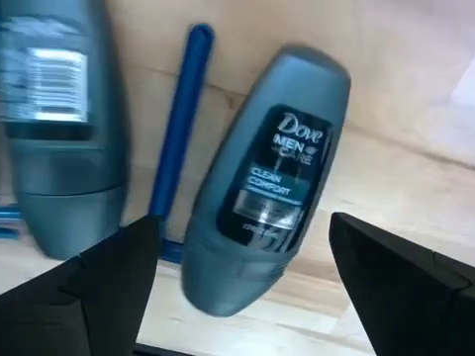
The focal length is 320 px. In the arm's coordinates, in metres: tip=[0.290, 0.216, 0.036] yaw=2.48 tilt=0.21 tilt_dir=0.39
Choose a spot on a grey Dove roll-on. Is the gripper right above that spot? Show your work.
Grey Dove roll-on: at (264, 178)
Going straight down, the gripper lands at: (253, 215)
Gap right in the picture ≈ 0.003 m
Gap up in the picture ≈ 0.012 m
Picture right, in the arm's axes = (cos(yaw), sin(yaw)) = (cos(2.48), sin(2.48)) = (-0.789, 0.614)
Picture up, in the arm's axes = (-sin(yaw), cos(yaw)) = (-0.614, -0.789)
Move = gap right × picture right + gap up × picture up = 0.003 × (-0.789, 0.614) + 0.012 × (-0.614, -0.789) = (-0.010, -0.008) m
New position = tip + move = (0.290, 0.216) + (-0.010, -0.008) = (0.280, 0.208) m
Distance to move = √((-0.010)² + (-0.008)²) = 0.013 m
Lined up (within 0.02 m)? 0.013 < 0.02, so yes
